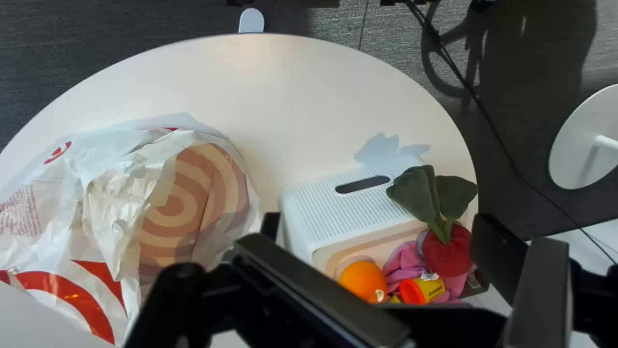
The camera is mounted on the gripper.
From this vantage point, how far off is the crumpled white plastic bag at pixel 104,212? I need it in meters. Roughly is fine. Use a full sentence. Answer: The camera is separated from the crumpled white plastic bag at pixel 104,212 by 0.45m.
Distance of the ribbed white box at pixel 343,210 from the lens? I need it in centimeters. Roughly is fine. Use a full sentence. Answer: The ribbed white box at pixel 343,210 appears at a camera distance of 57cm.
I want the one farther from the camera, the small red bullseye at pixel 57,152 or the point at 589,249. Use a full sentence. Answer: Of the small red bullseye at pixel 57,152 and the point at 589,249, the more distant from the viewpoint is the point at 589,249.
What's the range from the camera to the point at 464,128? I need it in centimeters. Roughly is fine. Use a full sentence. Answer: In this image, the depth of the point at 464,128 is roughly 163cm.
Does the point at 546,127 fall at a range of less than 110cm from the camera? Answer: no
